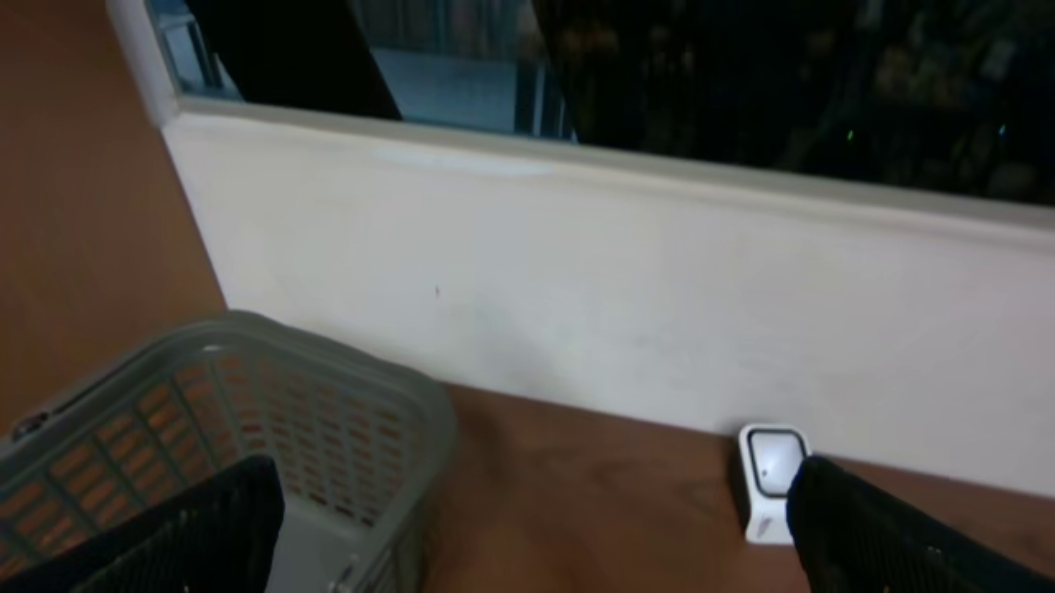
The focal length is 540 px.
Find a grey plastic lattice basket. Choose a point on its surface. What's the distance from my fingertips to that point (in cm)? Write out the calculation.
Where the fingertips would meet: pixel (526, 486), depth: about 9.5 cm
Grey plastic lattice basket: pixel (239, 387), depth: about 52.4 cm
Ahead = object depth - fingertip depth = 52.4 - 9.5 = 42.9 cm
Right of the fingertips: about -28.6 cm
Down from the fingertips: about 5.6 cm
Distance = sqrt(ahead^2 + right^2 + down^2) = sqrt(42.9^2 + (-28.6)^2 + 5.6^2) = 51.9 cm
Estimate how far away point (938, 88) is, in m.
0.52
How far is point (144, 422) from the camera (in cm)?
46.9
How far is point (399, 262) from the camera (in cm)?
71.4
